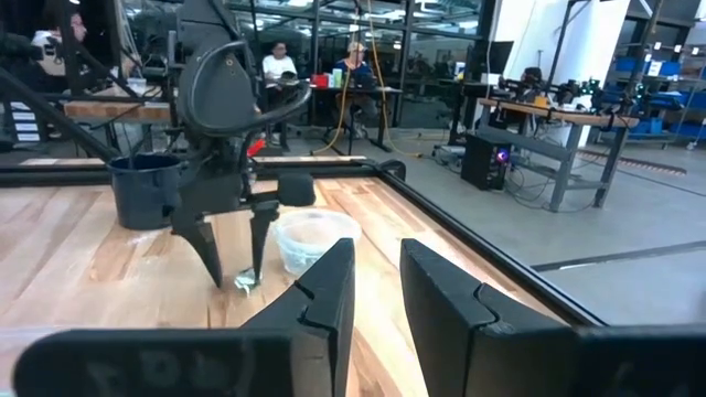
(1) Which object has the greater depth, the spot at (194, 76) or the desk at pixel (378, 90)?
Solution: The desk at pixel (378, 90).
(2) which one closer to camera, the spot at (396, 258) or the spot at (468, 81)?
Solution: The spot at (396, 258).
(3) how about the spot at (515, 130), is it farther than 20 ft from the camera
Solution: No.
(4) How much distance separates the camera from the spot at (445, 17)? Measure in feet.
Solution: About 14.6 ft.
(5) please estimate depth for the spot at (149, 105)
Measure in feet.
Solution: About 4.8 ft.
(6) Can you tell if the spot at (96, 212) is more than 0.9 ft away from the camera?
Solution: Yes.
